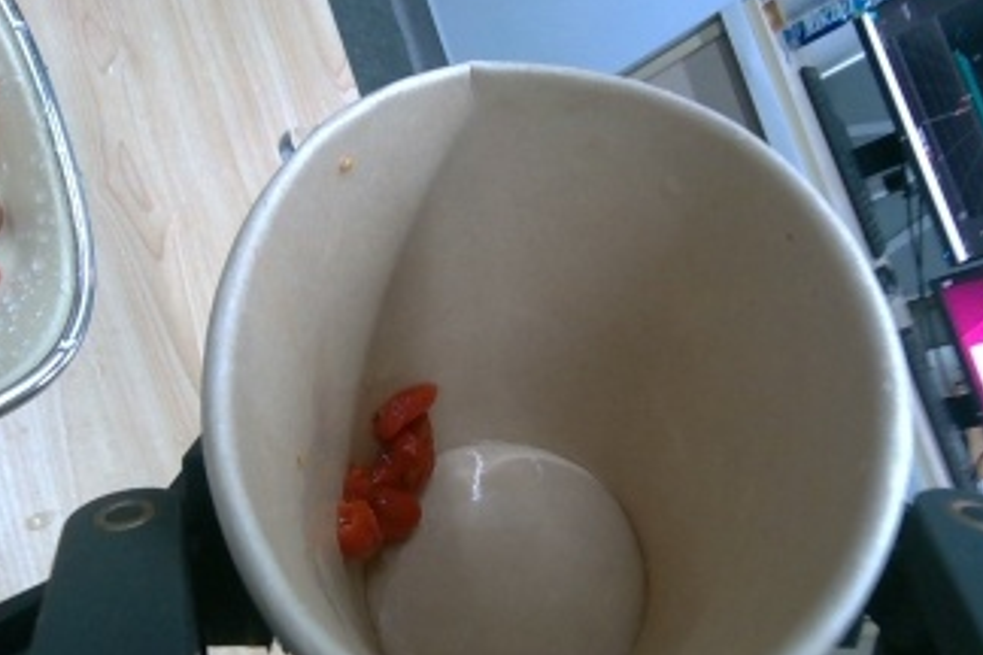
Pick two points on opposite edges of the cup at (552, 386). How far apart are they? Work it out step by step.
Actual size ≈ 7.5 cm
Opposite edges: (204, 386), (905, 386)
Apparent size = 905 - 204 = 701 px
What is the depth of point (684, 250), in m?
0.105
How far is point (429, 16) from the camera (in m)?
1.653
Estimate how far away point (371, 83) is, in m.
1.507
